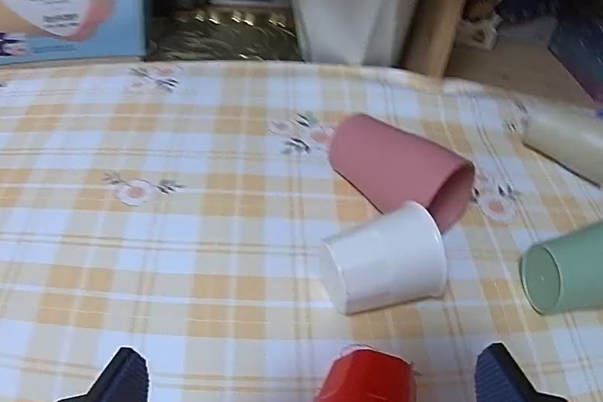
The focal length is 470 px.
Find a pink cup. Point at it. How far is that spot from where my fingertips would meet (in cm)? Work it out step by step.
Where the fingertips would meet: at (308, 343), depth ≈ 13.1 cm
Pink cup: at (400, 171), depth ≈ 32.9 cm
Forward = object depth − fingertip depth = 32.9 − 13.1 = 19.8 cm
Right of the fingertips ≈ 6.6 cm
Down from the fingertips ≈ -7.0 cm
Distance = √(forward² + right² + down²) = √(19.8² + 6.6² + (-7.0)²) = 22.0 cm
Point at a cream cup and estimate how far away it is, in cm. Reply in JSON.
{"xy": [572, 141], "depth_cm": 43.3}
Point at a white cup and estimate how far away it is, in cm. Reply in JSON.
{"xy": [385, 259], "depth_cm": 27.7}
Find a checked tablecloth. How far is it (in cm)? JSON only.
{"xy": [25, 265], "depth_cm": 29.4}
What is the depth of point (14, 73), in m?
0.469
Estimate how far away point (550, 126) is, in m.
0.443
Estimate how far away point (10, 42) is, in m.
0.514
